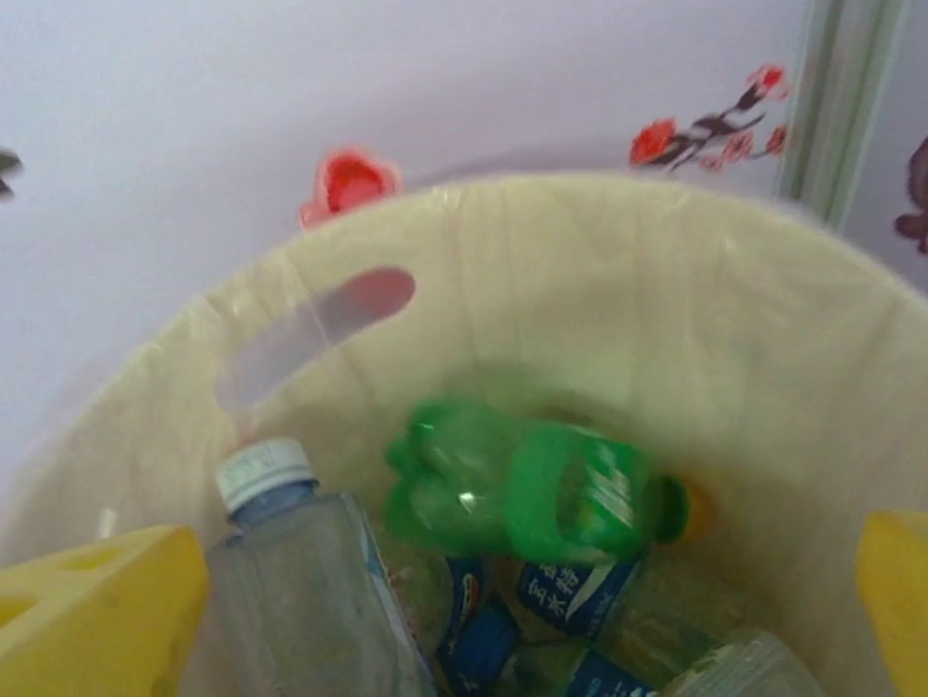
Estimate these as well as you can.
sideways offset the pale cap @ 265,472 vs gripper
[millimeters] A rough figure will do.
Left 94 mm
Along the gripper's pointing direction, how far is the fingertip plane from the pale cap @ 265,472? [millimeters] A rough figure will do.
120 mm
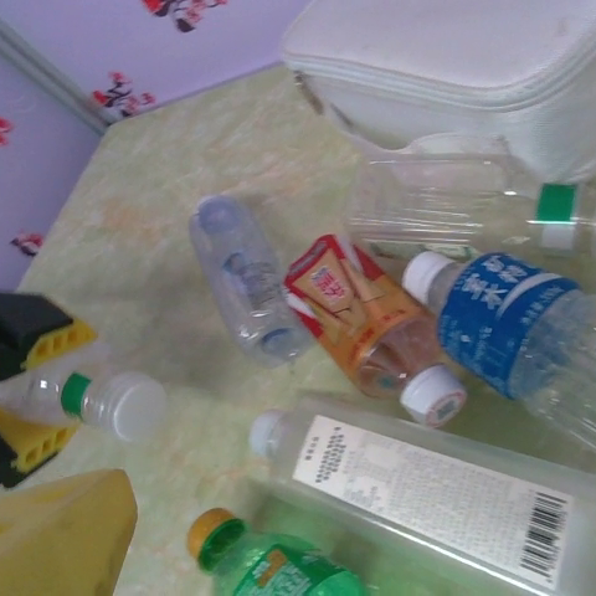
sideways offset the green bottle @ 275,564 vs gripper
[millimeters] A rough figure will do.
Left 44 mm
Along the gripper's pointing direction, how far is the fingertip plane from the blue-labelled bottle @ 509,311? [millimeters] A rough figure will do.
126 mm
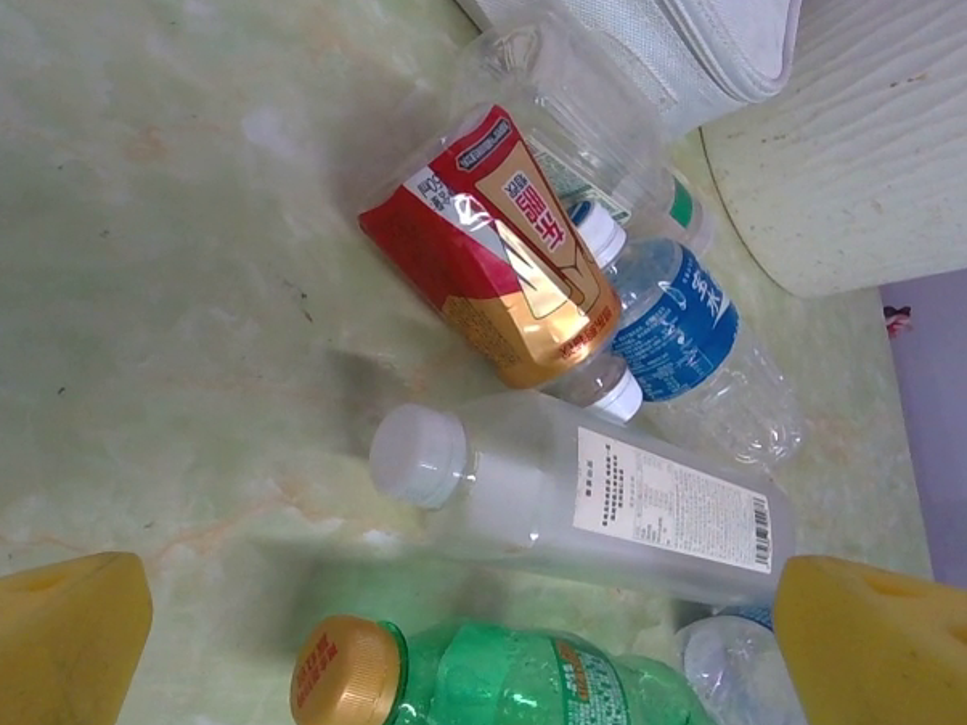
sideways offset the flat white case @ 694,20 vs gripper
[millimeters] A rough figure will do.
Right 97 mm
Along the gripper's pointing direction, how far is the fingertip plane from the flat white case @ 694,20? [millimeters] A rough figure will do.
233 mm
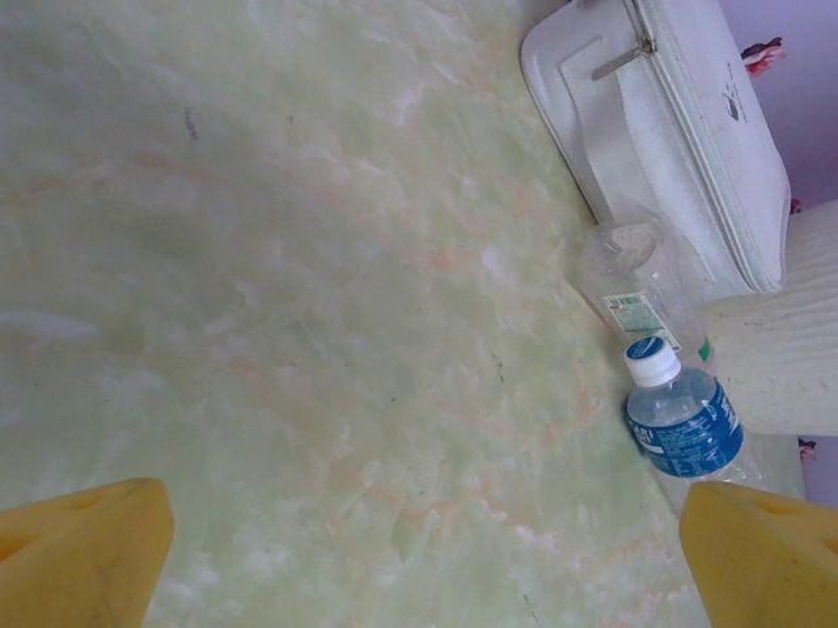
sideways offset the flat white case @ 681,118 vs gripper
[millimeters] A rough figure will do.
Right 160 mm
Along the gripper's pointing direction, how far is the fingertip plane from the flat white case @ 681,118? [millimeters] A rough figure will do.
278 mm
